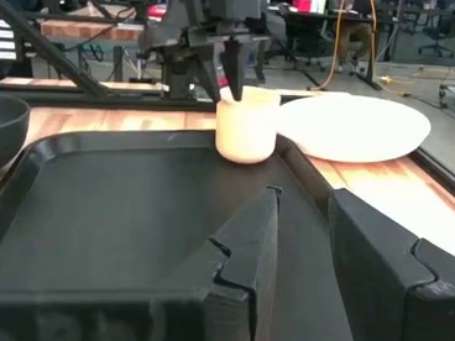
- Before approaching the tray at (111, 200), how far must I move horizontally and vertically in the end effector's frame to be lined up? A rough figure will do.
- left 0.19m, down 0.15m
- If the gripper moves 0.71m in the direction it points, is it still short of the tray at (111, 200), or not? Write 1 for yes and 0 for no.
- 0
